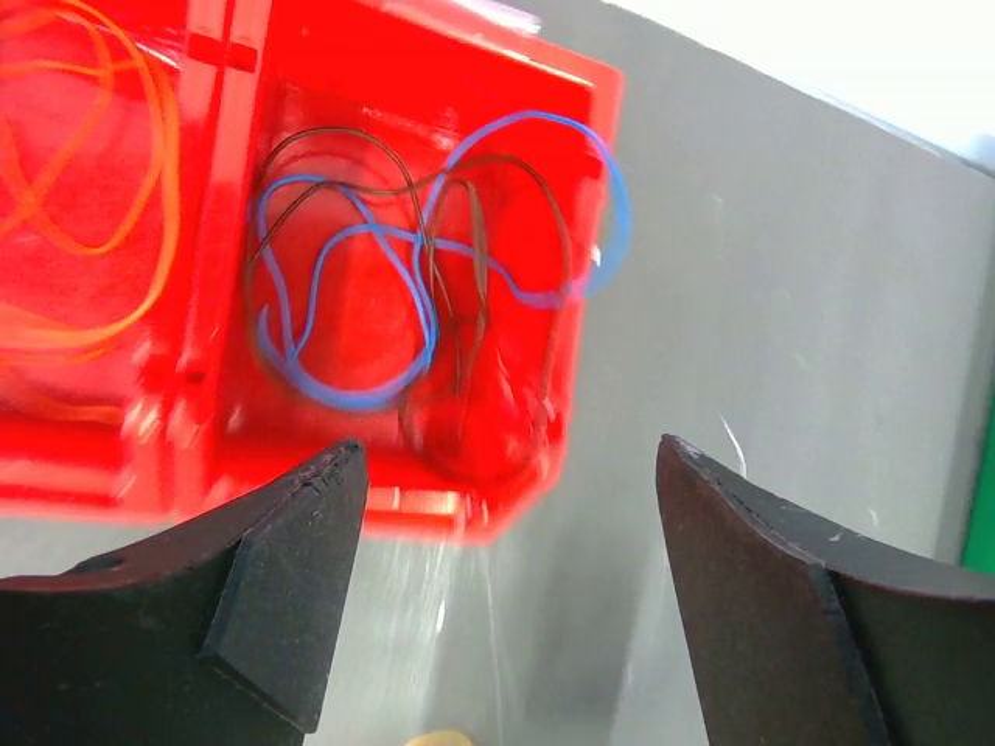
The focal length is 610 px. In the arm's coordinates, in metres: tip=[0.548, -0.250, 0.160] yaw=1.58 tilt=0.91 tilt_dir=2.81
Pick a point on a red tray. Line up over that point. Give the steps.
Red tray: pixel (412, 73)
Going straight down, the gripper lands at: (401, 410)
Error right in the image ≈ -0.004 m
Error up in the image ≈ 0.127 m
Image right, in the arm's axes = (cos(yaw), sin(yaw)) = (cos(1.58), sin(1.58)) = (-0.009, 1.000)
Image up, in the arm's axes = (-sin(yaw), cos(yaw)) = (-1.000, -0.009)
Move = error right · image right + error up · image up = -0.004 · (-0.009, 1.000) + 0.127 · (-1.000, -0.009) = (-0.127, -0.005) m
Target = tip + move = (0.548, -0.250) + (-0.127, -0.005) = (0.421, -0.255) m
Length of the move = √((-0.127)² + (-0.005)²) = 0.127 m
Lined up before the move (within 0.02 m)? 0.127 ≥ 0.02, so no
